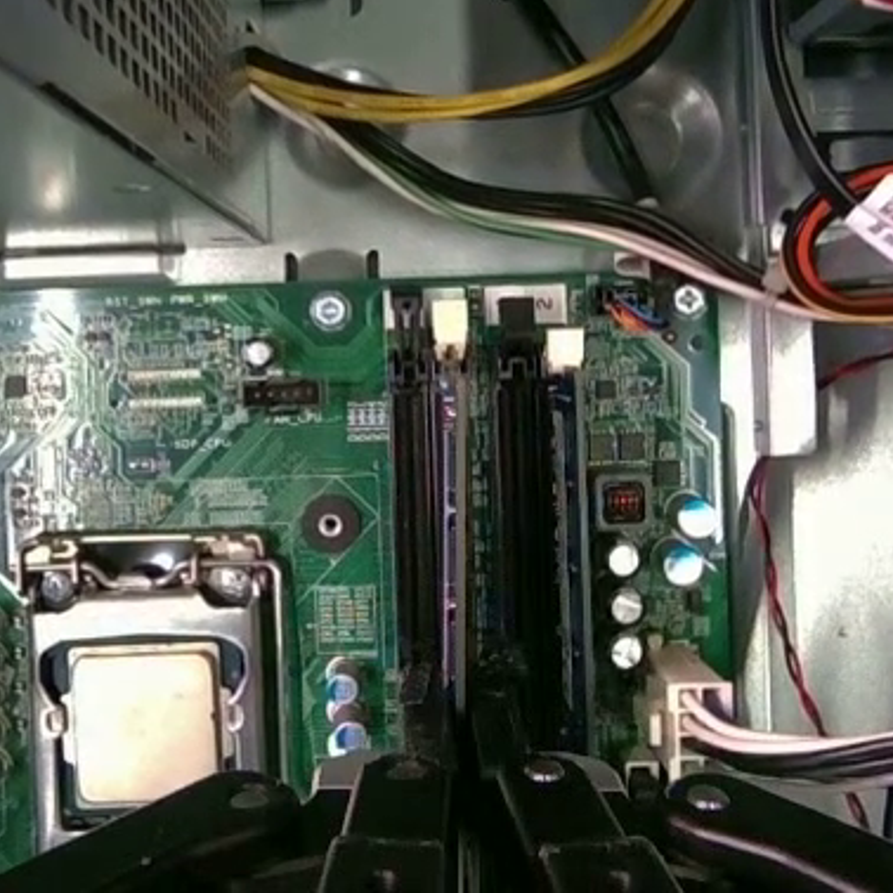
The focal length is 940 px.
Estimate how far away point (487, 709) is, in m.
0.130
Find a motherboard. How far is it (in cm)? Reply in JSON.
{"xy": [10, 563], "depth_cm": 19.0}
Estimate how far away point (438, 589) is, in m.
0.176
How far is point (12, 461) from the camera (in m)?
0.190
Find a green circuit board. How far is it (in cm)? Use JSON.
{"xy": [62, 409], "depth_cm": 19.1}
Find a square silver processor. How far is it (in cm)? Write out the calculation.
Location: (142, 702)
Edges: (67, 726), (220, 726)
Size in the image = 220 − 67 = 153 px
True size ≈ 3.0 cm
Distance = focal length × true size ÷ size in the image = 940 × 3.0 ÷ 153 = 18.4 cm
